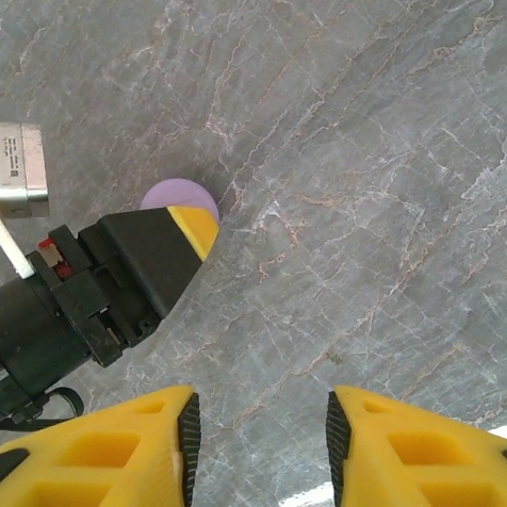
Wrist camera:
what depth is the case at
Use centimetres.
27.5
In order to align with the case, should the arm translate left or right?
left
